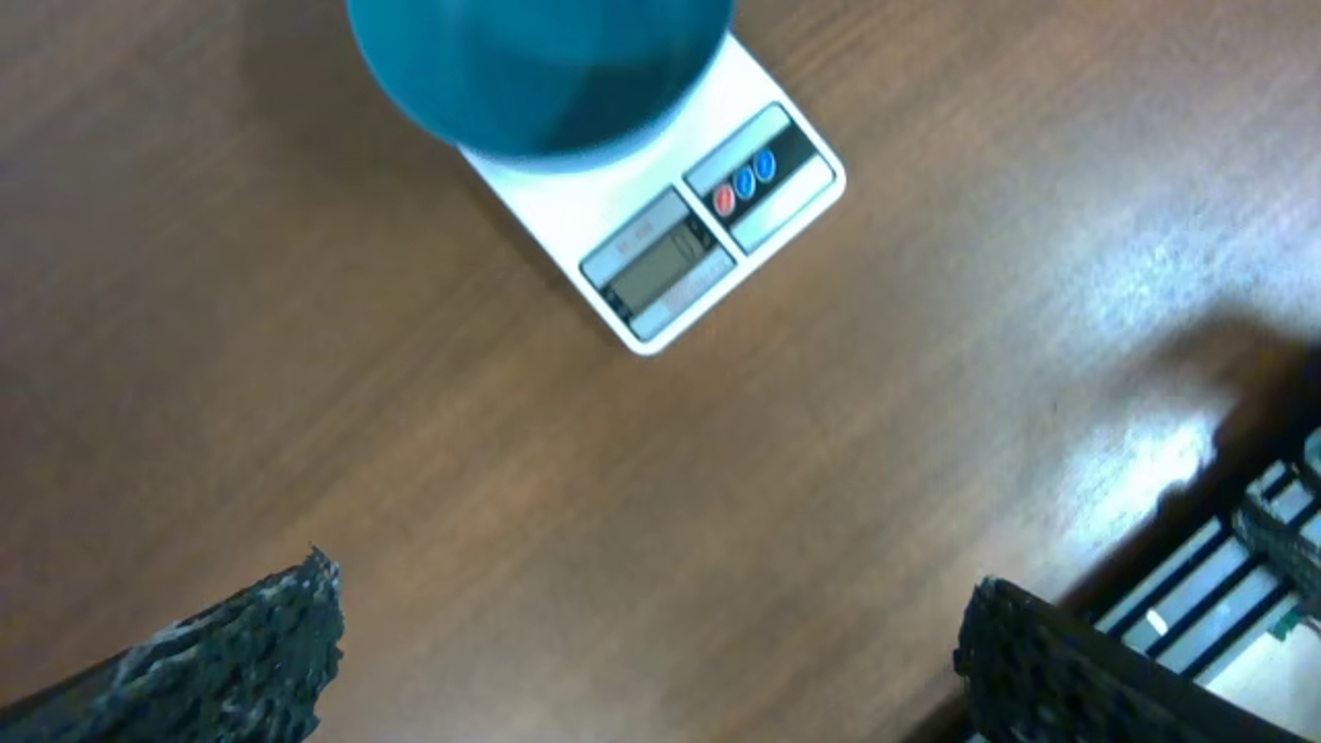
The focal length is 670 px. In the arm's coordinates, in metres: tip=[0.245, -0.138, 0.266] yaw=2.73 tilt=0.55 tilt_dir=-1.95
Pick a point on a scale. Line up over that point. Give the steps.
Scale: pixel (657, 225)
Going straight down, the gripper lands at: (668, 479)
Error right in the image ~ -0.007 m
Error up in the image ~ 0.136 m
Image right, in the arm's axes = (cos(yaw), sin(yaw)) = (cos(2.73), sin(2.73)) = (-0.916, 0.400)
Image up, in the arm's axes = (-sin(yaw), cos(yaw)) = (-0.400, -0.916)
Move = error right * image right + error up * image up = -0.007 * (-0.916, 0.400) + 0.136 * (-0.400, -0.916) = (-0.048, -0.127) m
Goal = tip + move = (0.245, -0.138) + (-0.048, -0.127) = (0.197, -0.265) m
Distance to move = sqrt((-0.048)**2 + (-0.127)**2) = 0.136 m
Already lined up (within 0.02 m)? 0.136 >= 0.02, so no
